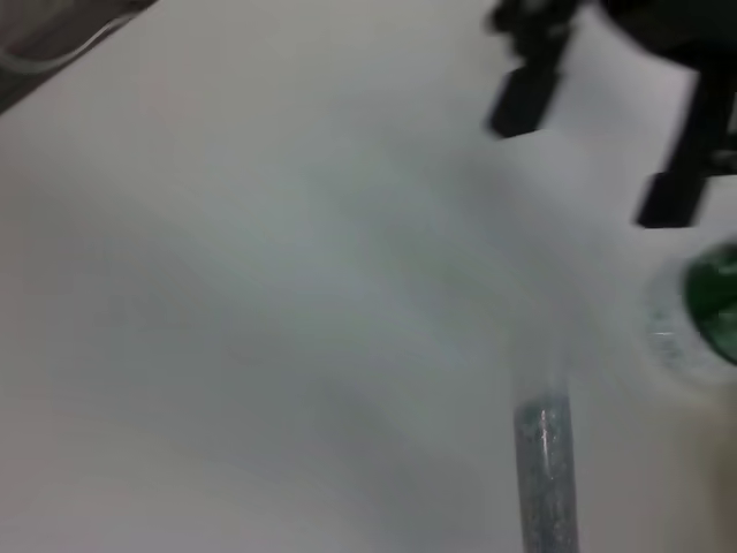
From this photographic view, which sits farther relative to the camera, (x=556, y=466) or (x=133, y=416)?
(x=556, y=466)

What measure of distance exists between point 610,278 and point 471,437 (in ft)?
0.380

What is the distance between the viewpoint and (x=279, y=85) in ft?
1.006

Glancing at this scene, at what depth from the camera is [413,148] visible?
0.322 metres

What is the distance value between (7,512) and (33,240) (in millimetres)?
89

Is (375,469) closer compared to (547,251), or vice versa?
(375,469)

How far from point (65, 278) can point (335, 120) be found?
13.3 centimetres

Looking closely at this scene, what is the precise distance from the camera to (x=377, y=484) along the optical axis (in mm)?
253

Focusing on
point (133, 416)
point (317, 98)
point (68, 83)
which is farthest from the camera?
point (317, 98)

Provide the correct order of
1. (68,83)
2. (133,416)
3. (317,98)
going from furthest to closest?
(317,98) > (68,83) > (133,416)

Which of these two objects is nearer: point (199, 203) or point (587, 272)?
point (199, 203)

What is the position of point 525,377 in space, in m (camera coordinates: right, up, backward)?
(0.063, -0.042, -0.296)

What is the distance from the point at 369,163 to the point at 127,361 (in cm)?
13.4

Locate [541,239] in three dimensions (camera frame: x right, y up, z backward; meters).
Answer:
(0.078, 0.018, -0.330)

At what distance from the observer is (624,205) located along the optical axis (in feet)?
1.180

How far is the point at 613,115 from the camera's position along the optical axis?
1.260 ft

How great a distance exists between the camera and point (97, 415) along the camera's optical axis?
0.746ft

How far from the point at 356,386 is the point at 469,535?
2.68 inches

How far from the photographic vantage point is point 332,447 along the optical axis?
0.251 meters

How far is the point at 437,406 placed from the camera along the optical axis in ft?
0.902

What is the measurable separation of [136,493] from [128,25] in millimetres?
186

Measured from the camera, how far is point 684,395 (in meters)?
0.325

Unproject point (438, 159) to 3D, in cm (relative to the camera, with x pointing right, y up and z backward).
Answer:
(2.9, 5.5, -32.5)
